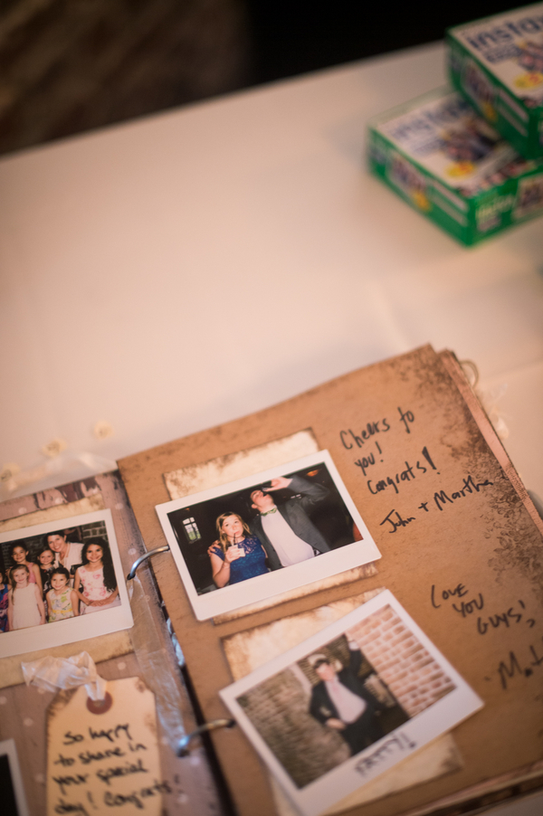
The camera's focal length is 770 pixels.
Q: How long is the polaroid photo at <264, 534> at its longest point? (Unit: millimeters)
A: close to 106 millimeters
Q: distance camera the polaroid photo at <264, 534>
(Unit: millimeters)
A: The camera is 435 millimeters from the polaroid photo at <264, 534>.
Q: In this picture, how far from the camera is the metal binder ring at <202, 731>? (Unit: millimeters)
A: Around 381 millimeters.
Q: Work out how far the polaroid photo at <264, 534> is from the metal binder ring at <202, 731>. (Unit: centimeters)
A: It's about 10.9 centimeters.
